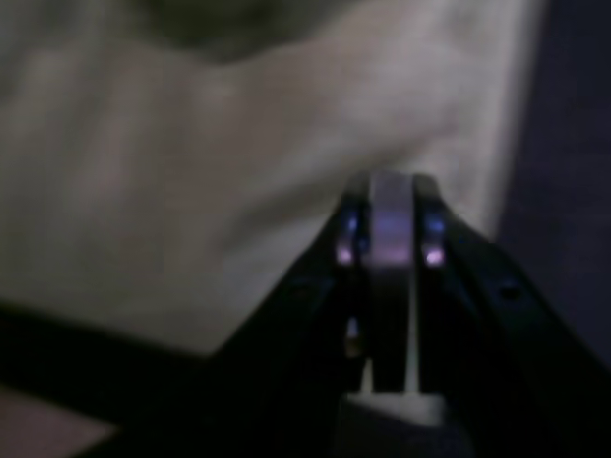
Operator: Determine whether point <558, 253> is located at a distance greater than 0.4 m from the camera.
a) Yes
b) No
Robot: b) No
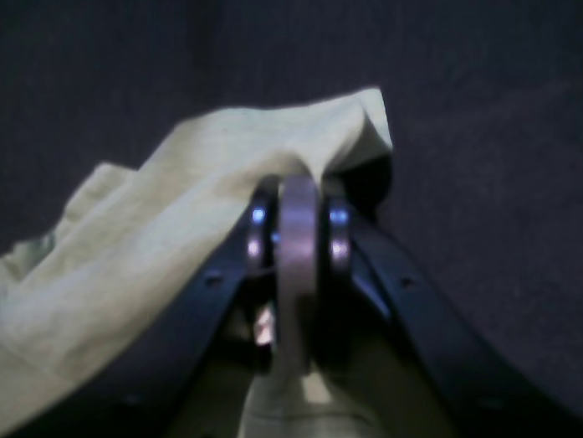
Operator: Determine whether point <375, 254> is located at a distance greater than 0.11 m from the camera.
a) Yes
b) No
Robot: b) No
